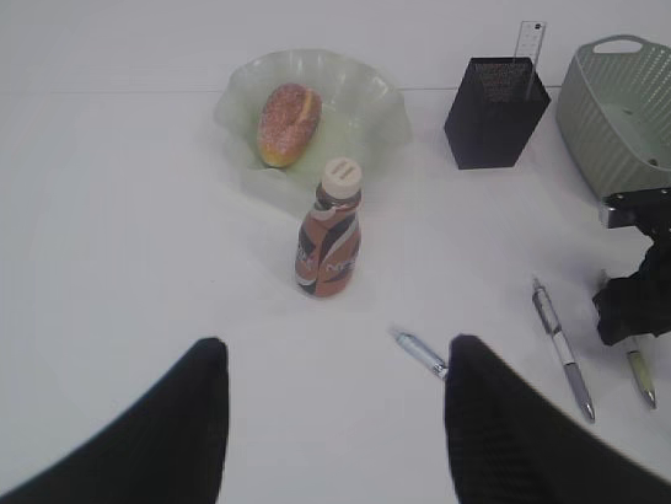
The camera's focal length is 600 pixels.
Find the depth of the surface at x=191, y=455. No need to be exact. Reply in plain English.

It's 0.09 m away.

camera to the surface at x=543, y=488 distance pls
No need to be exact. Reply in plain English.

Estimated at 0.07 m.

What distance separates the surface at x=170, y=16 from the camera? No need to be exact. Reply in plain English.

Its depth is about 0.80 m.

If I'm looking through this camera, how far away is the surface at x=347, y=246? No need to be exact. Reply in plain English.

It's 0.53 m away.

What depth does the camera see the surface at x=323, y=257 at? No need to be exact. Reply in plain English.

Roughly 0.54 m.

